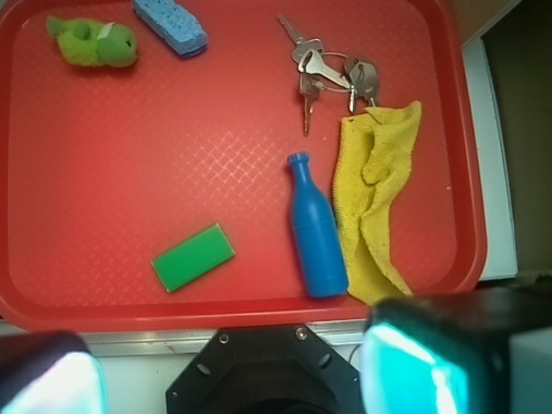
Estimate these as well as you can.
[request] depth from camera for the blue sponge at <170, 21>
(Unit: mm) Use a full sentence.
[reply] The blue sponge at <170, 21> has a depth from the camera of 300 mm.
[request] Please report the distance between the lens and point <163, 235>. (Unit: mm) Tell me briefly.
[reply] Point <163, 235> has a depth from the camera of 292 mm.
[request] Can you tell how far point <424, 85> is from the camera? (Unit: mm) Tell me briefly.
[reply] The depth of point <424, 85> is 337 mm.
[request] depth from camera for point <205, 135>
(Unit: mm) Tell me briefly.
[reply] The picture puts point <205, 135> at a depth of 307 mm.
[request] How distant is point <205, 135> from the blue sponge at <170, 21>? (Unit: mm) Use a full sentence.
[reply] The segment joining the blue sponge at <170, 21> and point <205, 135> has a length of 102 mm.
[request] I need to know if point <367, 81> is closer than 500 mm to the camera.
[reply] Yes
[request] What's the as-the-crow-flies distance from point <344, 11> to point <109, 143>? (Unit: mm) Tell me briefly.
[reply] The 3D distance between point <344, 11> and point <109, 143> comes to 243 mm.
